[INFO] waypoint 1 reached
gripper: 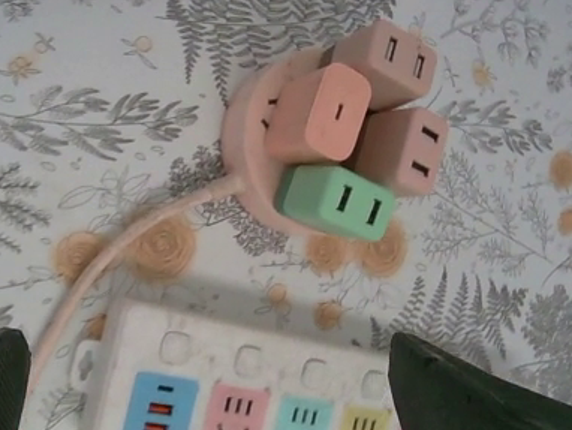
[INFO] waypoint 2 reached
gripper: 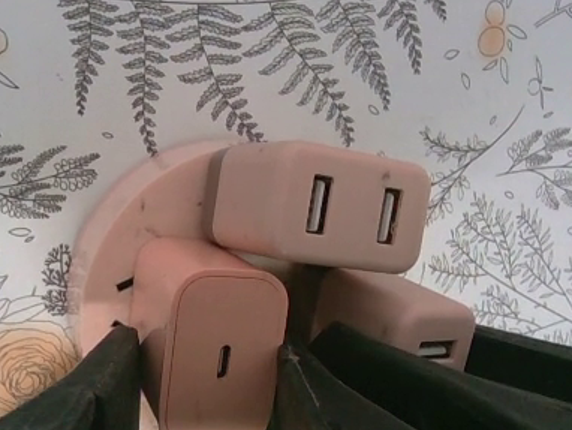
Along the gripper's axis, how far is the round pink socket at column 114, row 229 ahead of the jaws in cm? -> 3.4 cm.
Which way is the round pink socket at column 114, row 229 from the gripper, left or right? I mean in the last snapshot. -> Left.
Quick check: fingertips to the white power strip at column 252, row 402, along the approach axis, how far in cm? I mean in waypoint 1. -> 6.4 cm.
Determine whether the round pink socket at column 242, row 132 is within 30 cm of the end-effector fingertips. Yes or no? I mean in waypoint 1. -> Yes.
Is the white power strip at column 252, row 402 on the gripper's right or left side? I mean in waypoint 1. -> Right.
